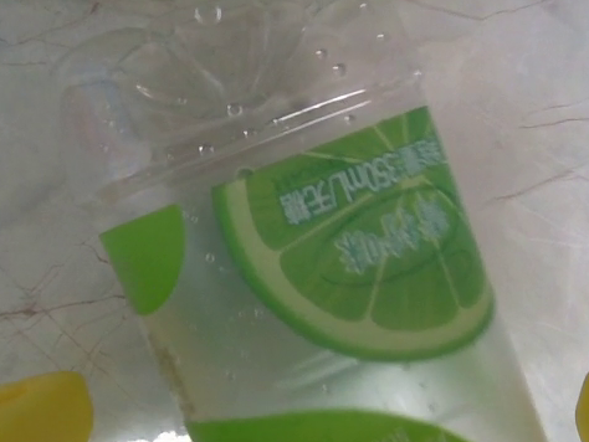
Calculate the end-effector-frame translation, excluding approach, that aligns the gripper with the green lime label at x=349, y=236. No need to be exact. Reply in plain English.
Centering the claw on the green lime label at x=349, y=236 means moving it 0 cm right and 4 cm up.
